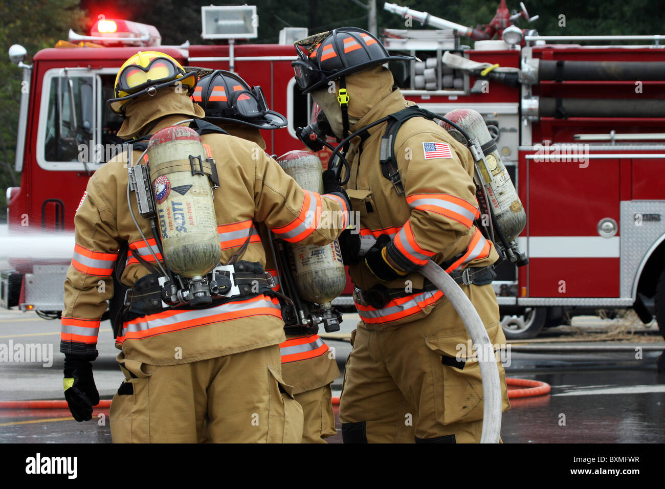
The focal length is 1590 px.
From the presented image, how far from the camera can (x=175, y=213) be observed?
516cm

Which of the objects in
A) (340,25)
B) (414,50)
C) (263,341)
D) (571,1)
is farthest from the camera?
(340,25)

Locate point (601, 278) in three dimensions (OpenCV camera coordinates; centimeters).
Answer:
(230, 29, 1359)

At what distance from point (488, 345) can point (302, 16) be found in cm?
4234

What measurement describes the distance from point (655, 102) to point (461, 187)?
728 cm

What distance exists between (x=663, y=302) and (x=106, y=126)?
5.00 metres

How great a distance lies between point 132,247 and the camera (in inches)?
224

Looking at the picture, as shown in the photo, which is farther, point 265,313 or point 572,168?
point 572,168

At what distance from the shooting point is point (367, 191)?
22.3 feet

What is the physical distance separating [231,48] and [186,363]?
8410 millimetres

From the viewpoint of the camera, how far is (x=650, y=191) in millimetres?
13437

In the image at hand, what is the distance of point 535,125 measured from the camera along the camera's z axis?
13.5 meters

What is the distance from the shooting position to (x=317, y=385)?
6578 millimetres

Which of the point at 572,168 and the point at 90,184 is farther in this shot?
the point at 572,168

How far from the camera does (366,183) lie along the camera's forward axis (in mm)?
6871

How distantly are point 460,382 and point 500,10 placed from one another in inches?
342

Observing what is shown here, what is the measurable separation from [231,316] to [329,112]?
1.76 meters

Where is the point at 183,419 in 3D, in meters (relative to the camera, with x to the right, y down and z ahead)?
(-0.52, 0.61, 5.52)

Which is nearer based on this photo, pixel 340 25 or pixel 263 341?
pixel 263 341

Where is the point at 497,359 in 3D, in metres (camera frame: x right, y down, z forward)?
(0.69, 0.49, 6.68)

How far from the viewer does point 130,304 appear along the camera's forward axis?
5707mm

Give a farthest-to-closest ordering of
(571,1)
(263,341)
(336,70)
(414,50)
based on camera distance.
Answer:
(571,1), (414,50), (336,70), (263,341)

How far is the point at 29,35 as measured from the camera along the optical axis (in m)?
33.6
